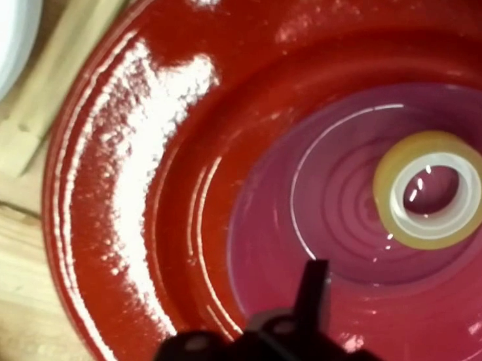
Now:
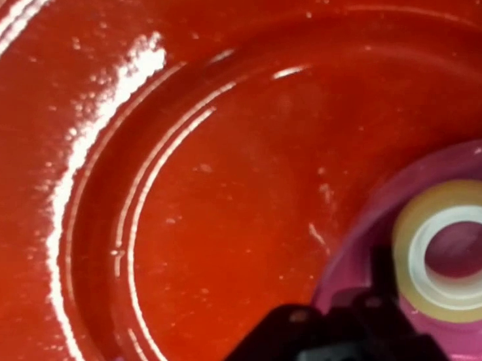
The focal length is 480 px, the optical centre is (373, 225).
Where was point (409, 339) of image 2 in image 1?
on the gripper
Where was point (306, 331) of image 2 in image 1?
on the gripper
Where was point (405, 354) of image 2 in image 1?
on the gripper
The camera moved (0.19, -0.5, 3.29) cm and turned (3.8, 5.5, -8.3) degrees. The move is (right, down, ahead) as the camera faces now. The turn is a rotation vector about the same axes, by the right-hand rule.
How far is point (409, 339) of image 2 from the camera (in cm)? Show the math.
In image 1: it moves with the camera, so can't triangulate
Estimated depth ≈ 10.1 cm
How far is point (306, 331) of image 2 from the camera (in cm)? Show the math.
In image 1: it moves with the camera, so can't triangulate
Estimated depth ≈ 11.1 cm
